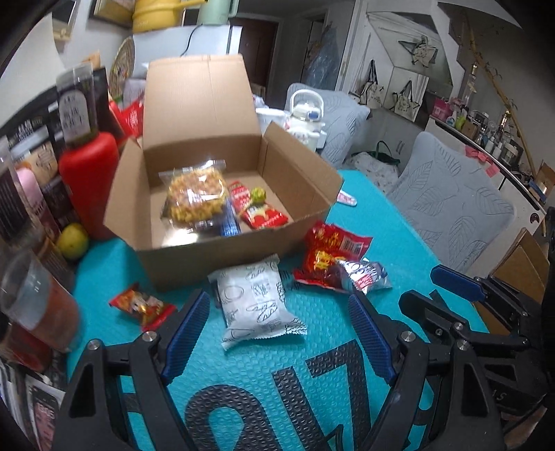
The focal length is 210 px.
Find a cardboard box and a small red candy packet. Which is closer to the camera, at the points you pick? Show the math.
Cardboard box: at (199, 110), depth ≈ 33.6 cm
Small red candy packet: at (330, 243), depth ≈ 27.1 cm
Compare the depths: 27.1 < 33.6
Closer to the camera: small red candy packet
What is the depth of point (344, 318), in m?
0.24
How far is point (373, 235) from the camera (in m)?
0.37
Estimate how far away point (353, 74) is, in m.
1.45
